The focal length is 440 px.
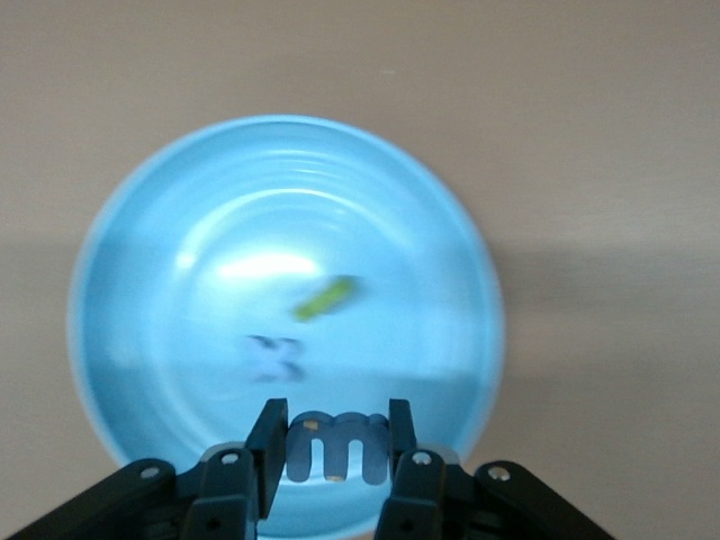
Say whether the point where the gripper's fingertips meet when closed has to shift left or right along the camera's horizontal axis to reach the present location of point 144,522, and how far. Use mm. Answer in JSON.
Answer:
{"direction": "left", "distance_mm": 42}

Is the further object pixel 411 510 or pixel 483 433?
pixel 483 433

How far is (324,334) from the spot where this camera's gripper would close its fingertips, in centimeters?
6.6

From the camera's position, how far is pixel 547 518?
9.3cm

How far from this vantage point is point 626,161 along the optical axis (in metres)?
0.212

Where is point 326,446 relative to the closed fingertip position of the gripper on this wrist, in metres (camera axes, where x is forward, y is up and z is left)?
(-0.023, 0.006, 0.002)

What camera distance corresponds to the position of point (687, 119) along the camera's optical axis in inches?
8.26

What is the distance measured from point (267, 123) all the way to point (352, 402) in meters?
0.141

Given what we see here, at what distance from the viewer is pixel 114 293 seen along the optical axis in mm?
212

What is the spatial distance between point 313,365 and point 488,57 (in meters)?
0.176

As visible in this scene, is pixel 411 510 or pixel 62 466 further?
pixel 62 466

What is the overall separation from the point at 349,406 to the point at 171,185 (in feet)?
0.458

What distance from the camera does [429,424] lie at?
211 millimetres

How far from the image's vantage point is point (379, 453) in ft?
0.465

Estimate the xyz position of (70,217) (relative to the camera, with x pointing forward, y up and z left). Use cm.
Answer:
(23.0, 3.0, 15.6)

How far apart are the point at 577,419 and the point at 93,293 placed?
0.809 ft

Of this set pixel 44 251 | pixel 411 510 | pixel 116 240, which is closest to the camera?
pixel 411 510

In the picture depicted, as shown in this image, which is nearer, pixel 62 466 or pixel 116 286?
pixel 116 286

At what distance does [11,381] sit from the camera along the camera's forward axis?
23.5 cm

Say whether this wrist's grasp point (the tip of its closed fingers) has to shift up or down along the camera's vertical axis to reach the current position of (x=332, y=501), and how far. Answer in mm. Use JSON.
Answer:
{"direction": "down", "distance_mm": 49}

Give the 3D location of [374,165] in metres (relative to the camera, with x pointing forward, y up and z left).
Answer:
(0.202, 0.050, -0.005)

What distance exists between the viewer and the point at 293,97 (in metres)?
0.221

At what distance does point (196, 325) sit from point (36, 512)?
0.461 feet

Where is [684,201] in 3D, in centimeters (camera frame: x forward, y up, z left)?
(21.2, 3.6, -15.7)

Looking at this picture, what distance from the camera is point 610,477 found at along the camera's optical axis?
21.9 cm

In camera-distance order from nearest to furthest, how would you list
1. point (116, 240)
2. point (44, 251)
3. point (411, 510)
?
point (411, 510), point (116, 240), point (44, 251)

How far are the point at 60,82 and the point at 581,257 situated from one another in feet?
0.929
